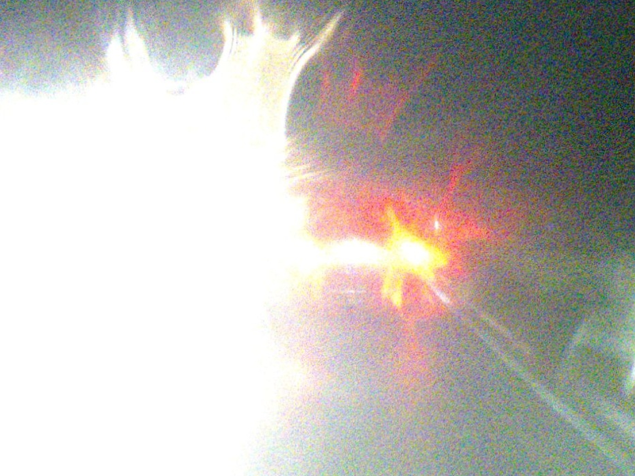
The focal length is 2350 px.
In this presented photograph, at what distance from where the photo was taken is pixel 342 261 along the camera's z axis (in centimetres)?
3110

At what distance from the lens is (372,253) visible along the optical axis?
102 ft

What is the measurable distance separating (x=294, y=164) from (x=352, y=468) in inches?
693

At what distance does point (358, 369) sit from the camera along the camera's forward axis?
3111cm

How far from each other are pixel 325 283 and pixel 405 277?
1.07 m

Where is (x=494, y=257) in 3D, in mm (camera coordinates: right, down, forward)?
(2345, 250, 31119)

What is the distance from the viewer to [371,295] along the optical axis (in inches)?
1224

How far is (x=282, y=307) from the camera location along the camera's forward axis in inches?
1222

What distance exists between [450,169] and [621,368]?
12.0 metres

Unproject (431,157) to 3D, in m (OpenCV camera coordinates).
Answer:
(1.51, -1.06, 31.01)

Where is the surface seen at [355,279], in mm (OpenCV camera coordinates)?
(505, 550, 31132)

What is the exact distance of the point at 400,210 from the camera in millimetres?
31119

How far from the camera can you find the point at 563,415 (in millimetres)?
16970

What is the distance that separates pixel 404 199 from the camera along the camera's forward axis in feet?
102

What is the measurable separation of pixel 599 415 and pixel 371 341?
14305 millimetres

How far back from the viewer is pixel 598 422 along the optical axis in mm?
16445

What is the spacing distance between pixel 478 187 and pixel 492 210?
0.36 m
